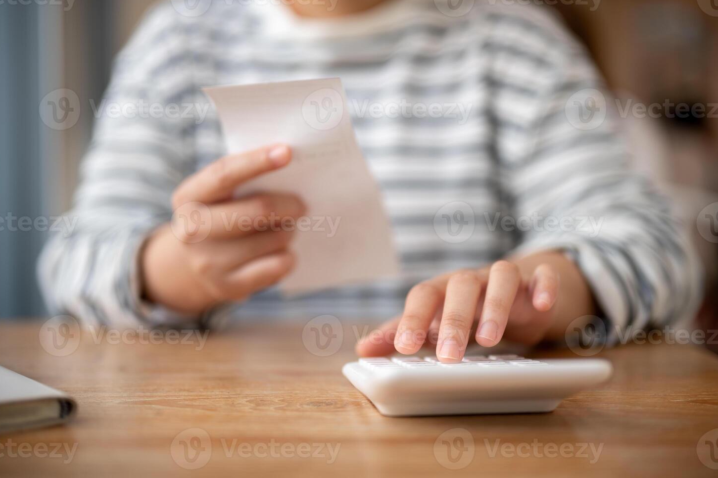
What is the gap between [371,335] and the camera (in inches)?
21.2

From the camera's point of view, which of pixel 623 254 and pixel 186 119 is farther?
pixel 186 119

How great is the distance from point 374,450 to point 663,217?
0.66 meters

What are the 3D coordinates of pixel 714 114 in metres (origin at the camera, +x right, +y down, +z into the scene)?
(1.76, -0.62, 3.10)

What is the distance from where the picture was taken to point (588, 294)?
0.70 meters

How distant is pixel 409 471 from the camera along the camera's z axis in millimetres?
304

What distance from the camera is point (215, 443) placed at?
346mm

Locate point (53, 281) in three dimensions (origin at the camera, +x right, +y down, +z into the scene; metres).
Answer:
(-0.46, 0.06, 0.93)

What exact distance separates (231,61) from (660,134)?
2319mm

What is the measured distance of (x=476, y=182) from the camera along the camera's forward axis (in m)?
1.11

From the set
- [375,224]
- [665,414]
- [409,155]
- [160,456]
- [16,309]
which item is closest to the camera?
[160,456]

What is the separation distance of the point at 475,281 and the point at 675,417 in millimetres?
183

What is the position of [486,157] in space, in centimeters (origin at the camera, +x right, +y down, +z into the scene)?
(23, -15, 112)

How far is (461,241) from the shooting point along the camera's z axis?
1114mm

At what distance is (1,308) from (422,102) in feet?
4.83

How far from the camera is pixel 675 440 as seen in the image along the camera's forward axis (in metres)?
0.35

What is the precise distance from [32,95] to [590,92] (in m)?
1.63

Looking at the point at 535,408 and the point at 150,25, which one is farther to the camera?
the point at 150,25

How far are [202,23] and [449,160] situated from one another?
0.54 m

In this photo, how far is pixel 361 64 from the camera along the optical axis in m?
1.15

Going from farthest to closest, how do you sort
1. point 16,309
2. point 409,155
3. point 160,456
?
point 16,309
point 409,155
point 160,456

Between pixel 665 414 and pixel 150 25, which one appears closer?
pixel 665 414

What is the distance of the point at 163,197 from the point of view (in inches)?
42.2
